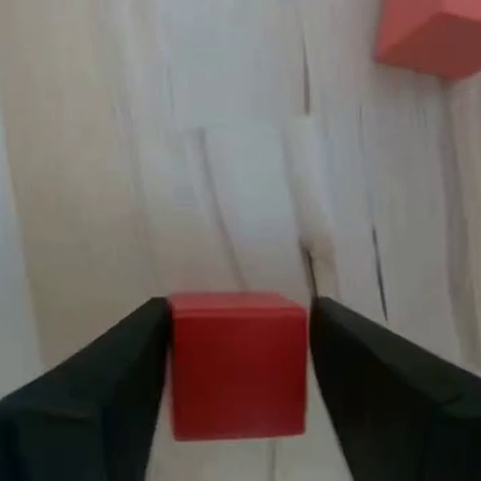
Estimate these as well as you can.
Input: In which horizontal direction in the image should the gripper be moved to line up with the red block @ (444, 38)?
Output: right
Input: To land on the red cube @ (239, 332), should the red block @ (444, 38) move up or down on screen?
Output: down
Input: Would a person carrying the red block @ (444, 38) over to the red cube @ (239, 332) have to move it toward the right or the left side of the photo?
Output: left
